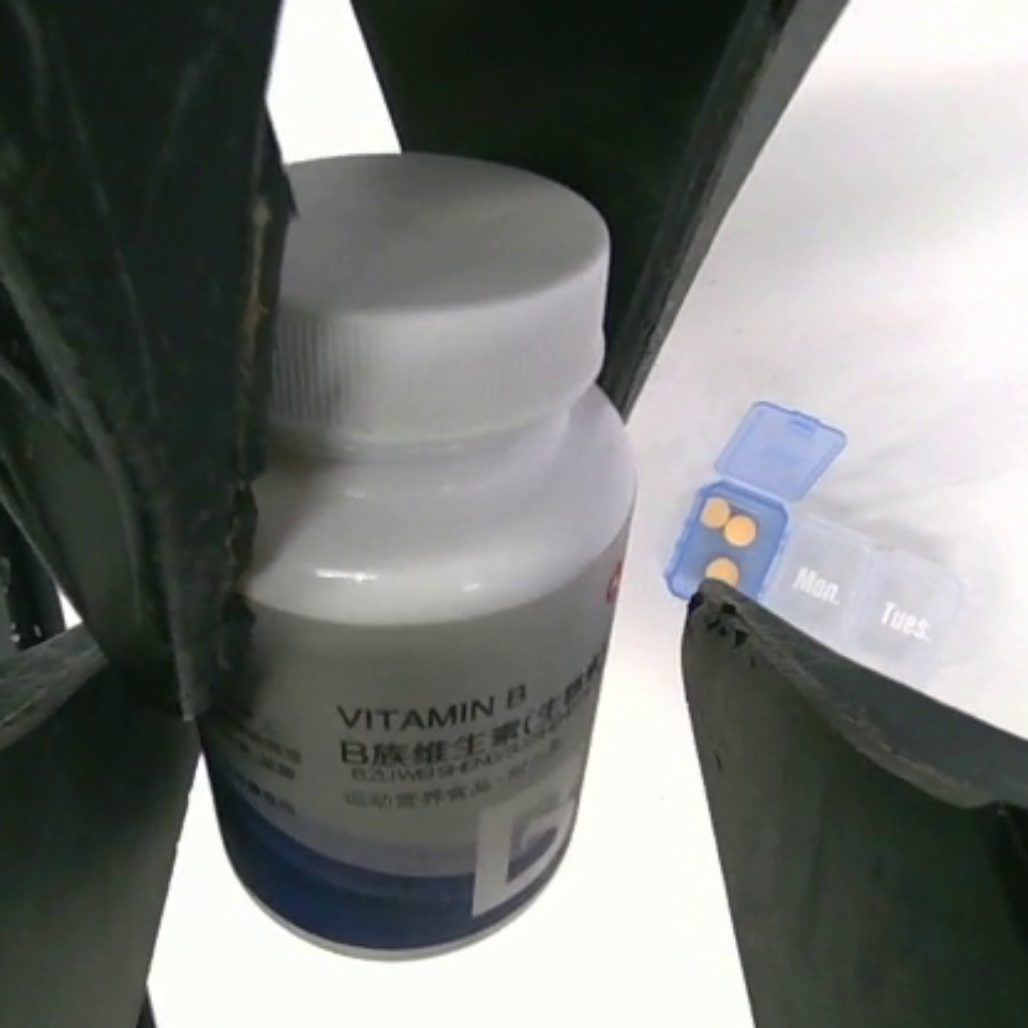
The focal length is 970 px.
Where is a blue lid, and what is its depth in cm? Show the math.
Location: (784, 452)
Endpoints: (733, 433), (825, 470)
Size in the image = √((825 − 733)² + (470 − 433)²) = 99 px
Actual size ≈ 2.8 cm
Distance from the camera = focal length × actual size ÷ size in the image = 970 × 2.8 ÷ 99 = 27.4 cm
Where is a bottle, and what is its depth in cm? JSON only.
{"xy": [402, 727], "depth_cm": 9.0}
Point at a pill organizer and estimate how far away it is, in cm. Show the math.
Location: (875, 603)
Endpoints: (701, 490), (959, 585)
Size in the image = √((959 − 701)² + (585 − 490)²) = 275 px
Actual size ≈ 8.3 cm
Distance from the camera = focal length × actual size ÷ size in the image = 970 × 8.3 ÷ 275 = 29.3 cm
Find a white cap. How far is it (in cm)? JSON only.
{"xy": [442, 286], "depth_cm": 7.6}
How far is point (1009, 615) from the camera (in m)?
0.312
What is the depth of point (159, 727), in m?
0.124
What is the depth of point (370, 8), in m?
0.113
